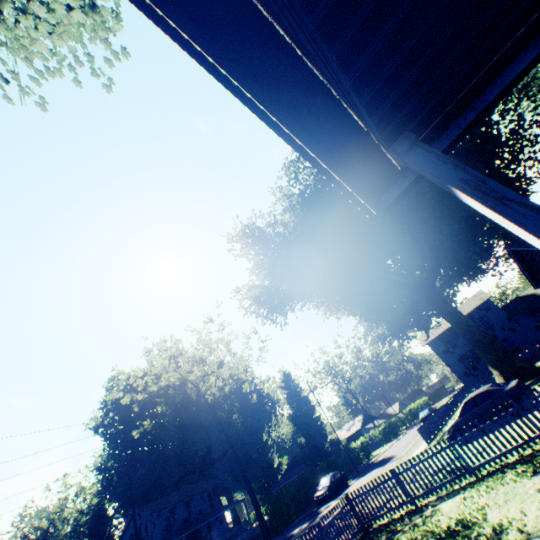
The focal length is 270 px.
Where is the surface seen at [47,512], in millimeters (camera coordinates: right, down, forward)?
(-52057, 56798, 63219)

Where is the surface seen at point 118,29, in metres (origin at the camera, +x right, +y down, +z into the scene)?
(-3.85, -6.10, 6.86)

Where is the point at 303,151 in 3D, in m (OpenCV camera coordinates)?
(0.35, -1.23, 2.80)

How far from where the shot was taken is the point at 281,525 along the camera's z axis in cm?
2508

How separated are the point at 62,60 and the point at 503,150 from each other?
26215mm

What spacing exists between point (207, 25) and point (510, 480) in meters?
11.8

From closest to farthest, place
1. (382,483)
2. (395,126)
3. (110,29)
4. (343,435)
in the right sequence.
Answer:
(395,126), (110,29), (382,483), (343,435)

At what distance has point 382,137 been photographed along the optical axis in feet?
8.46

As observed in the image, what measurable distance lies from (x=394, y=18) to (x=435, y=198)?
820 inches

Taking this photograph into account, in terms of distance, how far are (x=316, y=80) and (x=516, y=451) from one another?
1227 centimetres

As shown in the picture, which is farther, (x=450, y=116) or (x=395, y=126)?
(x=450, y=116)

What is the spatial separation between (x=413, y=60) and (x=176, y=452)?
67376 millimetres

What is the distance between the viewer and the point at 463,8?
2.04 m

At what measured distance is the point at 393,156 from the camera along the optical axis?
2746 mm

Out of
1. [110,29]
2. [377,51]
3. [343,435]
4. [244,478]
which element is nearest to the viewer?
[377,51]

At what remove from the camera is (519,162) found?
63.9 feet

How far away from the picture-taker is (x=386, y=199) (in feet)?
10.6

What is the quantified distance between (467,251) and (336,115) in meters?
25.9

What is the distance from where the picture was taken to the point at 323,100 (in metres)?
2.57

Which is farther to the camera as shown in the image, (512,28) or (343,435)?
(343,435)

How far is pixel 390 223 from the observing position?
20500 millimetres

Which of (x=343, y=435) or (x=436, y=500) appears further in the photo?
(x=343, y=435)

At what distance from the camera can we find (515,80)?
2682 mm
